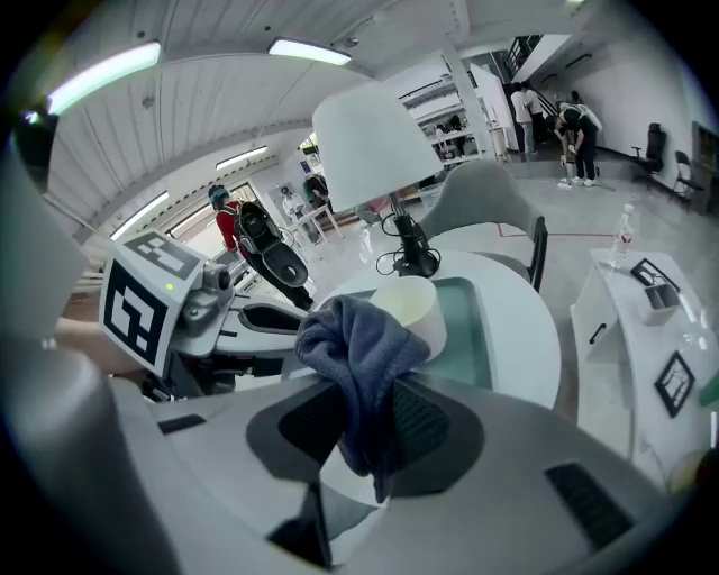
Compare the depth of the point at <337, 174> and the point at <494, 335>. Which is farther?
the point at <337, 174>

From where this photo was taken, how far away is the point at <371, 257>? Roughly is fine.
88 inches

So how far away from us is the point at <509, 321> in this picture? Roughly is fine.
8 inches

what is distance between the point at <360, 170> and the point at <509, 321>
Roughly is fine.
12 inches

